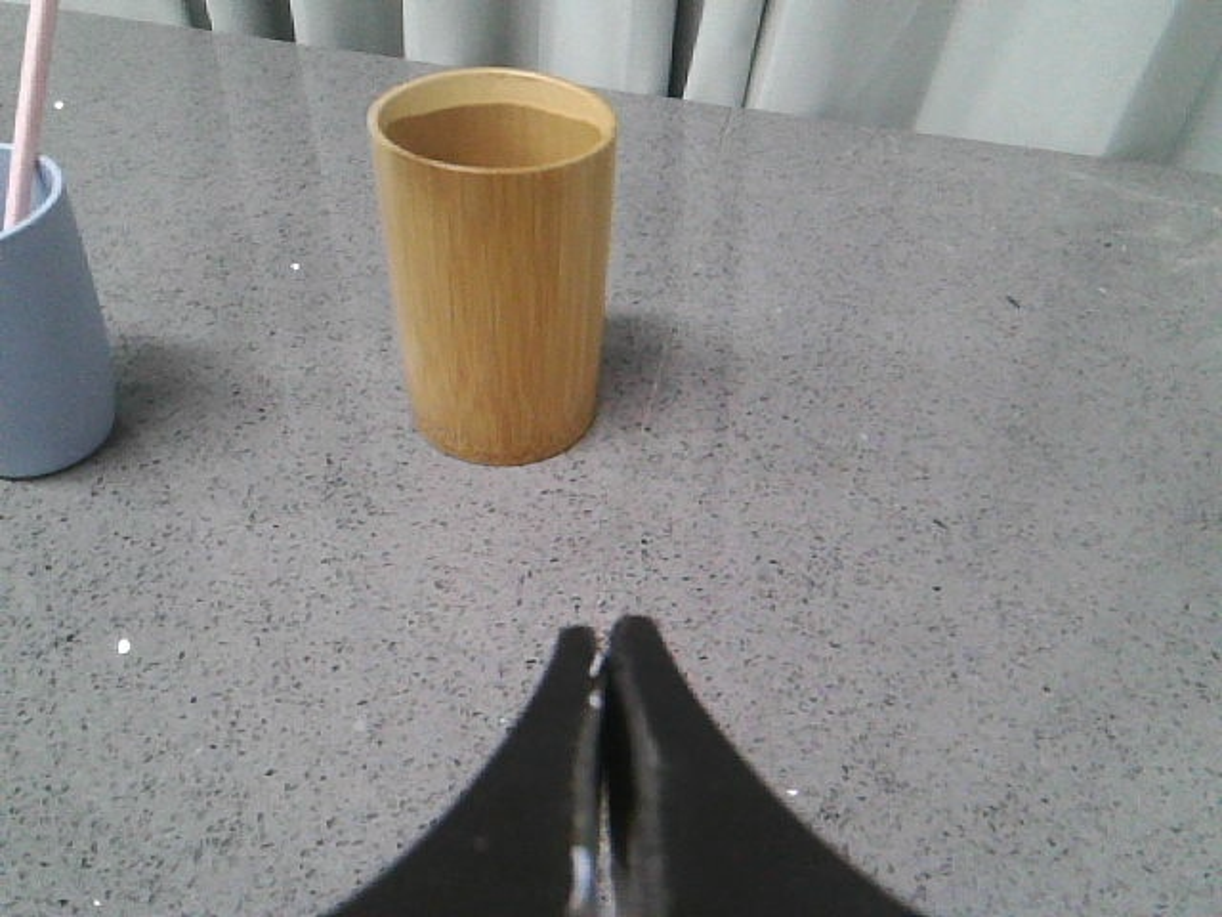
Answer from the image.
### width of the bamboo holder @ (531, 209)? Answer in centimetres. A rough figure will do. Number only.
8

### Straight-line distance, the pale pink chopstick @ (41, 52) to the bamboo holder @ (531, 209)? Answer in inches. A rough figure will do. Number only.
7

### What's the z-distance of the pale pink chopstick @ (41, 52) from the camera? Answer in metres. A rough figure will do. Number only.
0.31

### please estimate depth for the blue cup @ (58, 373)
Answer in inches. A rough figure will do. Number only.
13

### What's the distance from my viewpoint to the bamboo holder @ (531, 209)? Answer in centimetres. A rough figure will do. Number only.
30

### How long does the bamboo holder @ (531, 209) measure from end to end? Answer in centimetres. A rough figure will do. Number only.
15

